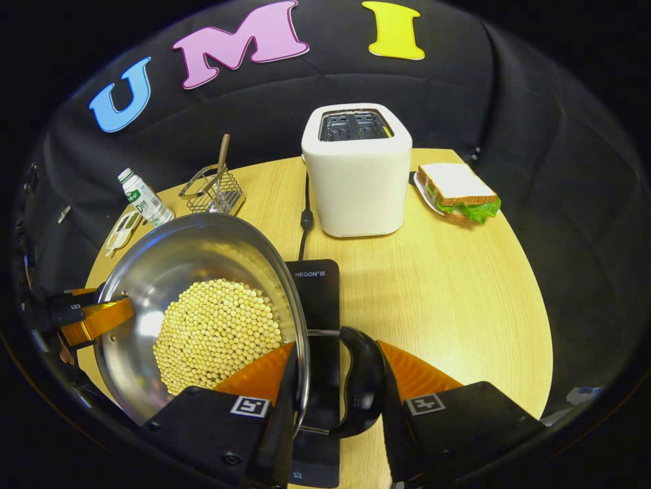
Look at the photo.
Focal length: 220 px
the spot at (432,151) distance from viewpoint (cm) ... 44
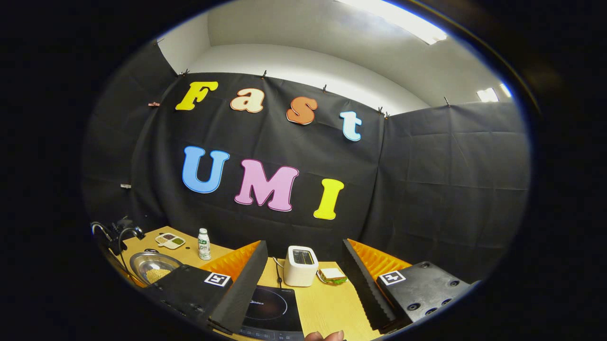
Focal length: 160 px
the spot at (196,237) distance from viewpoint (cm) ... 80
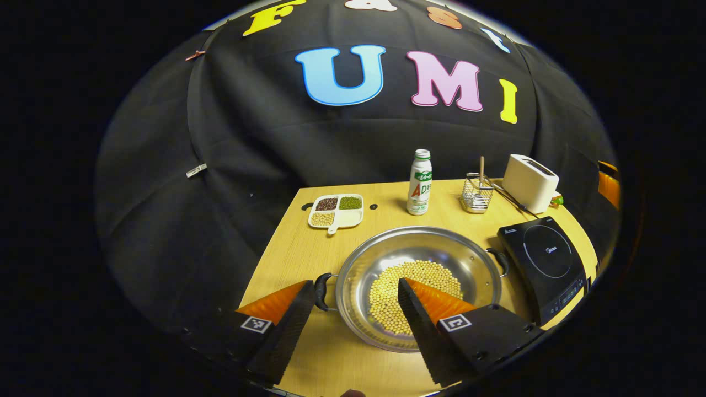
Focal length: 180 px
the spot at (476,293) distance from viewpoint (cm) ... 22
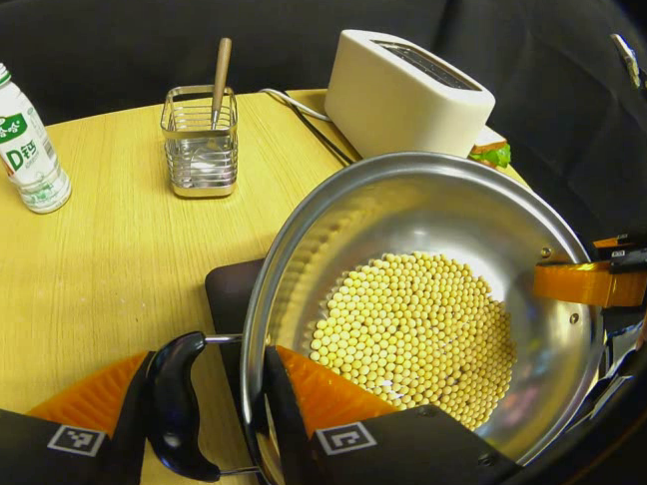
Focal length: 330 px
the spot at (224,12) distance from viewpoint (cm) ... 40
